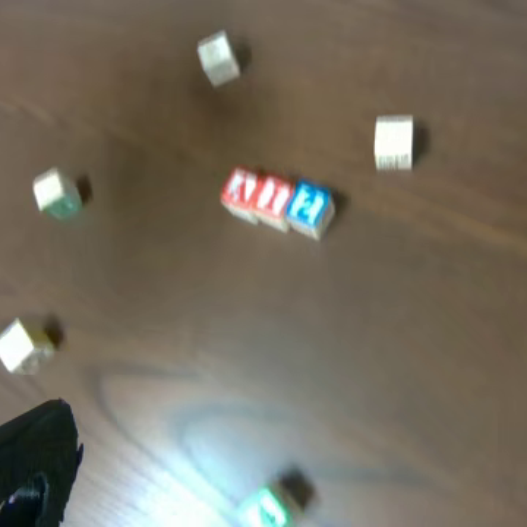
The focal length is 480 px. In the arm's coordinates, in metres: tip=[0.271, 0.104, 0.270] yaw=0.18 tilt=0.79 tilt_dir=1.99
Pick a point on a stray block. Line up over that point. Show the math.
Stray block: at (27, 346)
Spot straight below the gripper: (389, 427)
Gap right in the image ≈ -0.305 m
Gap up in the image ≈ 0.065 m
Image right, in the arm's axes = (cos(yaw), sin(yaw)) = (cos(0.18), sin(0.18)) = (0.984, 0.179)
Image up, in the arm's axes = (-sin(yaw), cos(yaw)) = (-0.179, 0.984)
Move = gap right * image right + gap up * image up = -0.305 * (0.984, 0.179) + 0.065 * (-0.179, 0.984) = (-0.312, 0.009) m
New position = tip + move = (0.271, 0.104) + (-0.312, 0.009) = (-0.041, 0.113) m
Length of the move = sqrt((-0.312)^2 + 0.009^2) = 0.312 m
Lined up before moving (within 0.02 m)? 0.312 >= 0.02, so no
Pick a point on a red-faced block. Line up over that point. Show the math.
Red-faced block: at (240, 189)
Spot straight below the gripper: (389, 427)
Gap right in the image ≈ -0.112 m
Gap up in the image ≈ 0.192 m
Image right, in the arm's axes = (cos(yaw), sin(yaw)) = (cos(0.18), sin(0.18)) = (0.984, 0.179)
Image up, in the arm's axes = (-sin(yaw), cos(yaw)) = (-0.179, 0.984)
Move = gap right * image right + gap up * image up = -0.112 * (0.984, 0.179) + 0.192 * (-0.179, 0.984) = (-0.145, 0.169) m
New position = tip + move = (0.271, 0.104) + (-0.145, 0.169) = (0.126, 0.273) m
Length of the move = sqrt((-0.145)^2 + 0.169^2) = 0.223 m
Lined up before moving (within 0.02 m)? 0.223 >= 0.02, so no
